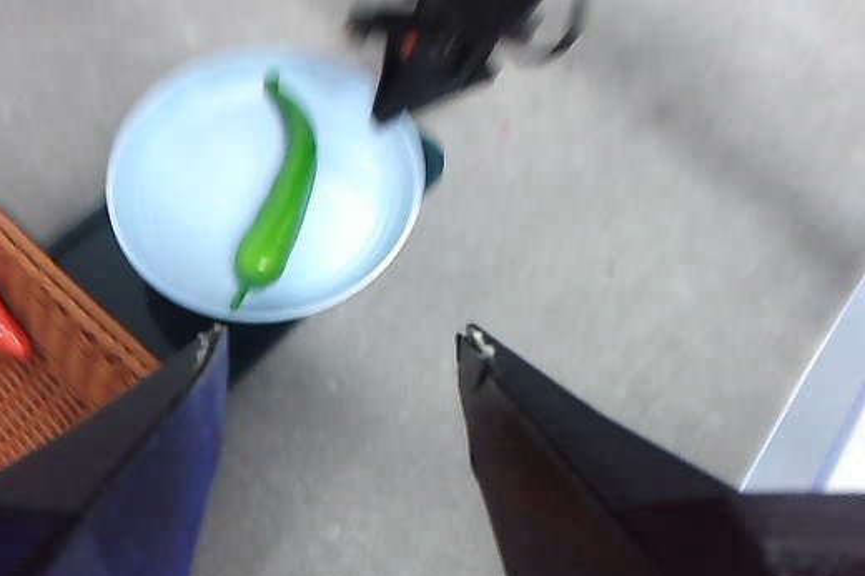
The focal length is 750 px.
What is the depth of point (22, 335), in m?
0.455
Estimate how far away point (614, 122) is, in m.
0.575
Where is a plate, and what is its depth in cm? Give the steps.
Position in the image: (183, 247)
Edge pixels: (111, 157), (414, 217)
Apparent size = √((414 − 111)² + (217 − 157)²) = 309 px
Physical size ≈ 20.2 cm
Depth = focal length × physical size ÷ apparent size = 750 × 20.2 ÷ 309 = 49.0 cm
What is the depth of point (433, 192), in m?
0.538
